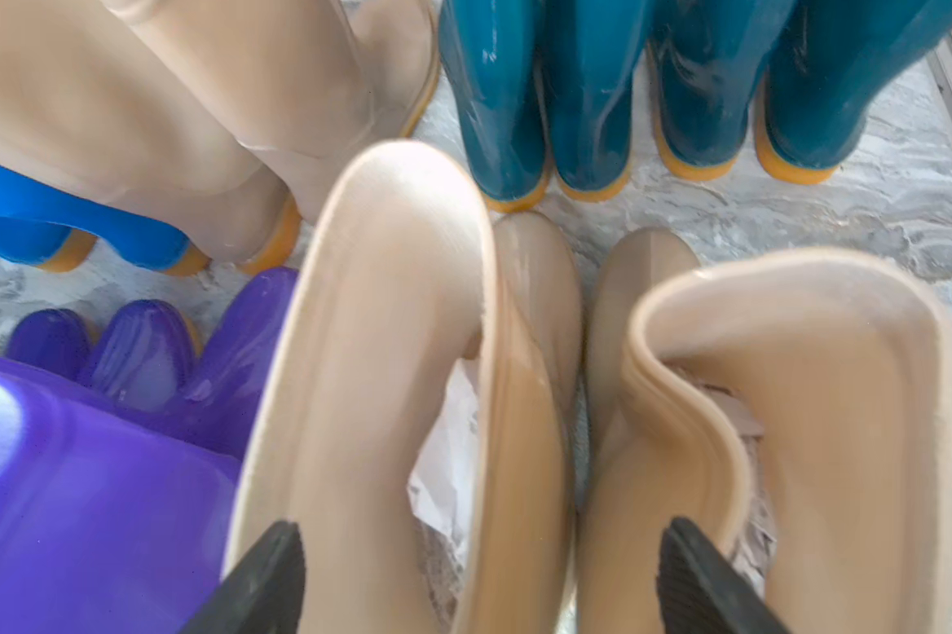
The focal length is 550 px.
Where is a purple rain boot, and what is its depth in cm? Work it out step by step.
Position in the image: (51, 337)
Edge pixels: (16, 326), (89, 352)
Apparent size = sqrt((89 - 16)^2 + (352 - 326)^2) = 77 px
Actual size: about 6.4 cm
Distance from the camera = focal length * actual size / apparent size = 550 * 6.4 / 77 = 45.7 cm
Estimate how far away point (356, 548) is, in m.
0.158
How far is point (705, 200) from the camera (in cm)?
41.6
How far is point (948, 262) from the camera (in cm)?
37.0
